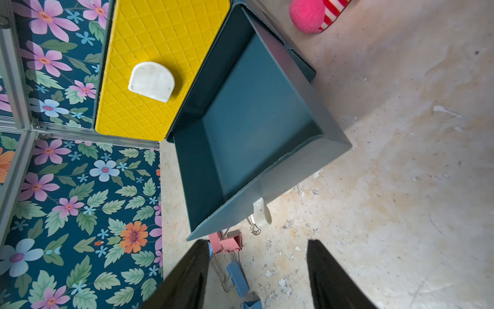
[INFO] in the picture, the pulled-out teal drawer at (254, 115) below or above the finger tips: above
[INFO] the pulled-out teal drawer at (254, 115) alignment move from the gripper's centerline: 0.2cm to the left / 3.0cm up
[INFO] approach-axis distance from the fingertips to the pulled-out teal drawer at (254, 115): 14.4cm
